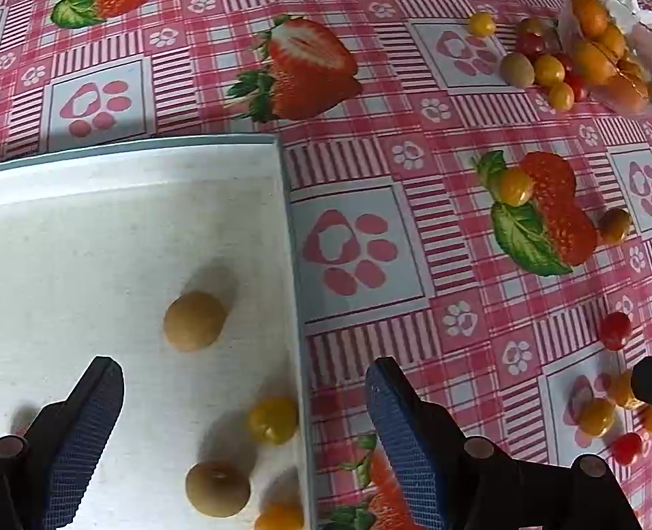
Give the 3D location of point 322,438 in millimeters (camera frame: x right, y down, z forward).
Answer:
(1, 81, 186)

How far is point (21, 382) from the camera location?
6.54 inches

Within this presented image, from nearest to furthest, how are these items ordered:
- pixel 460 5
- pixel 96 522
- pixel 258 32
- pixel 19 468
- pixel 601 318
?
pixel 19 468
pixel 96 522
pixel 601 318
pixel 258 32
pixel 460 5

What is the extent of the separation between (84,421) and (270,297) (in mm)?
126

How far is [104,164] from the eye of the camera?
18.3 cm

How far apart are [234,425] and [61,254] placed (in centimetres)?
12.5

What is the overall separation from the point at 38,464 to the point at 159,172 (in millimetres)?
166

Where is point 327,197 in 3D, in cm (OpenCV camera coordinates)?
(0.1, -3.5, 21.7)

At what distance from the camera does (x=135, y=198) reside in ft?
0.66

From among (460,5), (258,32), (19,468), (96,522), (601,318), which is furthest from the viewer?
(460,5)

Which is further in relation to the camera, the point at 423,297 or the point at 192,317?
the point at 423,297

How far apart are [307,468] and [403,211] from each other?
137 millimetres

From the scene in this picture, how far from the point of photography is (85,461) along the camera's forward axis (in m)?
0.08

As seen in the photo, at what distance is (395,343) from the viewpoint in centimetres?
20.3

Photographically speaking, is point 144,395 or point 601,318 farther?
point 601,318

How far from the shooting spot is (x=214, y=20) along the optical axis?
24.5cm

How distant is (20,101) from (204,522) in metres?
0.28

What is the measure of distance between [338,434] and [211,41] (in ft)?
0.80

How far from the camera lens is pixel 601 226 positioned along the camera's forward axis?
23.9cm

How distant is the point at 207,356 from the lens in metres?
0.19

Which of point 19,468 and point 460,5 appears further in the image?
point 460,5

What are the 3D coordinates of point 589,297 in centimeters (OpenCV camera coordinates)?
(16.6, 2.1, 22.5)

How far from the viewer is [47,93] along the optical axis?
21.6 centimetres
